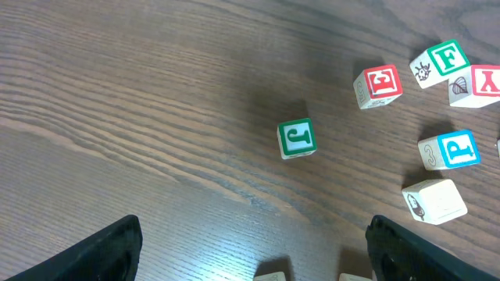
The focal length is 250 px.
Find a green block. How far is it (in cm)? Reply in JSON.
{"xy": [295, 131], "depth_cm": 22.8}
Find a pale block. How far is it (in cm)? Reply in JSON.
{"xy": [474, 82], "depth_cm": 22.6}
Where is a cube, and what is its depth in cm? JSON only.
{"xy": [377, 83], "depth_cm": 23.2}
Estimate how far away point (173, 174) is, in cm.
25.9
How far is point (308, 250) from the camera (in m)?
0.24
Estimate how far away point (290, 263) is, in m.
0.24
